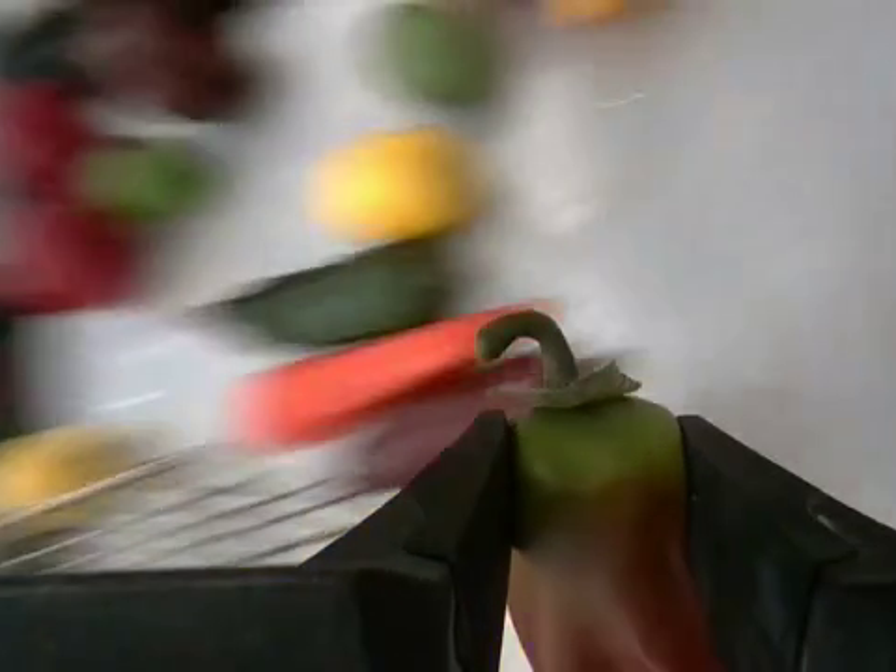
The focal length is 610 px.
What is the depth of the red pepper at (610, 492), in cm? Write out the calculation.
Real span ≈ 2.6 cm
Opposite edges: (522, 508), (684, 480)
Span in pixels = √((684 − 522)² + (508 − 480)²) = 164 px
Depth = focal length × real span ÷ span in pixels = 610 × 2.6 ÷ 164 = 9.7 cm
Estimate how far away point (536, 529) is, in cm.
9.5
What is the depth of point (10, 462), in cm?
31.2
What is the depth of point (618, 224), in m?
0.268
